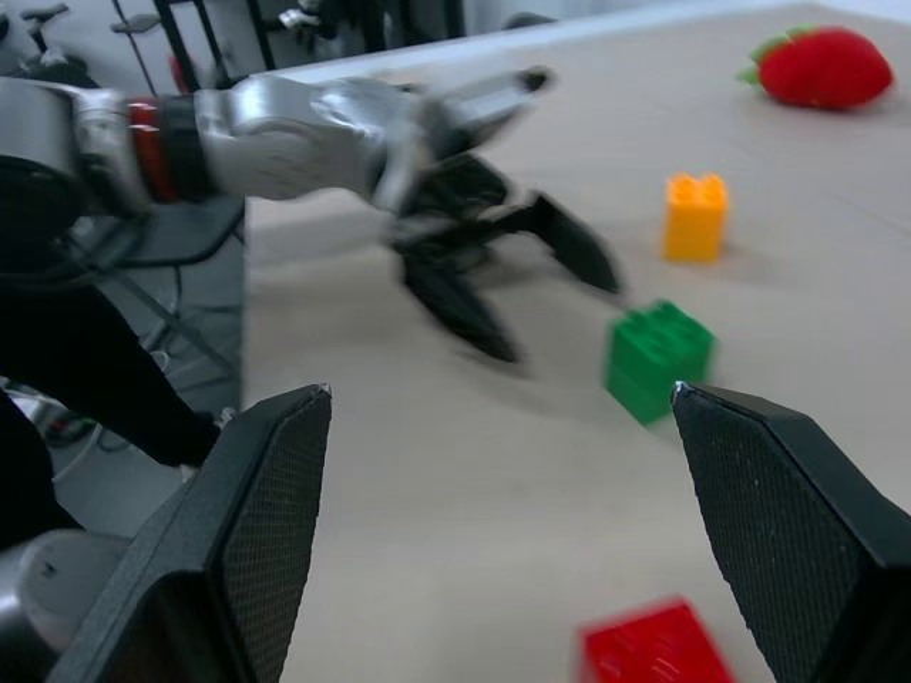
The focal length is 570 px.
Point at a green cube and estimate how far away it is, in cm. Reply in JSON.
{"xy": [659, 347], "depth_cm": 21.7}
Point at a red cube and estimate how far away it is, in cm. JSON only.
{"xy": [659, 643], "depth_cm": 13.3}
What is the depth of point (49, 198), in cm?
27.2
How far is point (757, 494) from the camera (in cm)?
7.5
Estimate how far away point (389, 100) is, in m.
0.294
